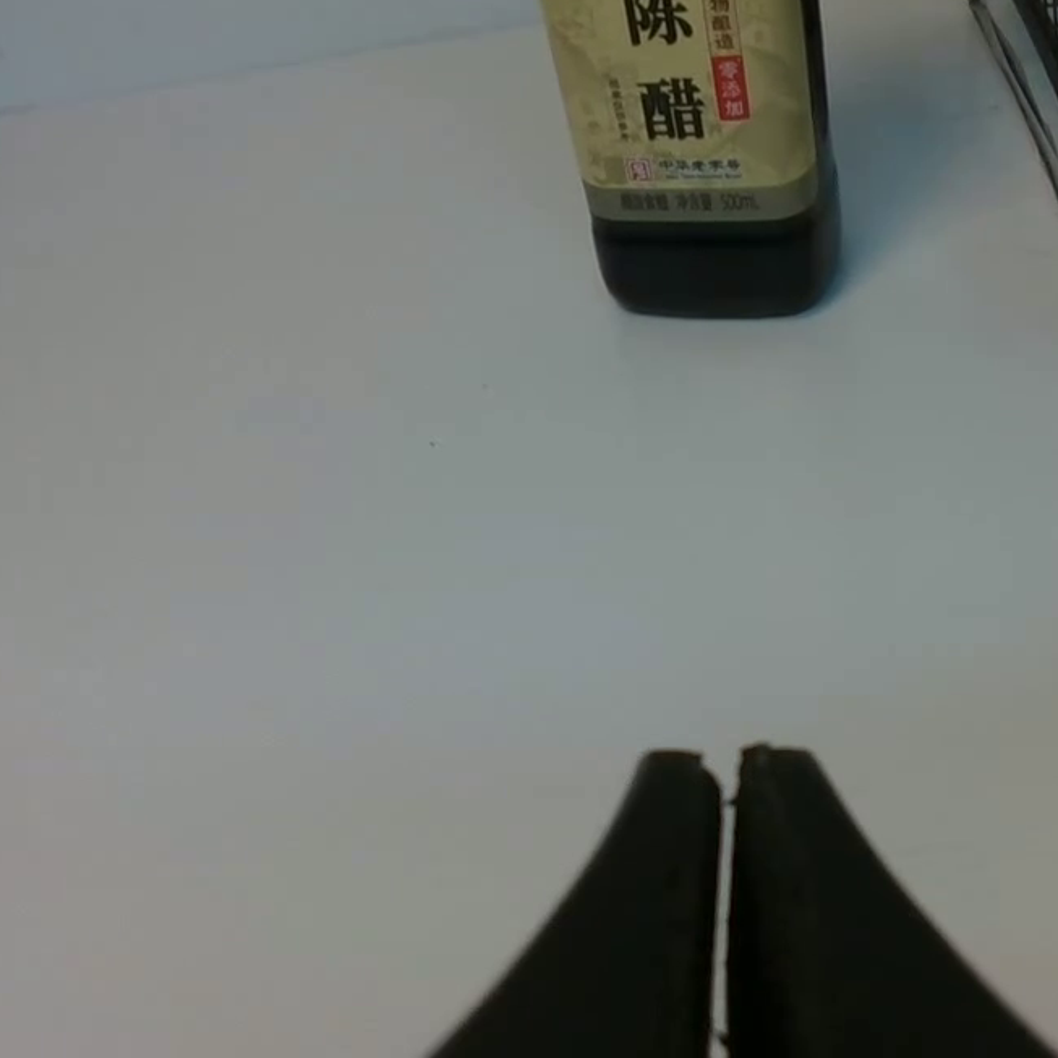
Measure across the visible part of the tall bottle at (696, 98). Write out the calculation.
Actual span ~ 6.1 cm
Endpoints: (564, 112), (825, 86)
Span in the image = sqrt((825 - 564)**2 + (112 - 86)**2) = 262 px
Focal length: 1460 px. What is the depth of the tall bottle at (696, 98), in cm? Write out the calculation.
Depth = focal length * actual span / span in the image = 1460 * 6.1 / 262 = 34.0 cm
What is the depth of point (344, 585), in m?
0.333
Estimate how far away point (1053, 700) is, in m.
0.281
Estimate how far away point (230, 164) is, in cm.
48.6
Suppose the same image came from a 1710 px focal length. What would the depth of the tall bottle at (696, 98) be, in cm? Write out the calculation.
Depth = focal length * actual span / span in the image = 1710 * 6.1 / 262 = 39.8 cm
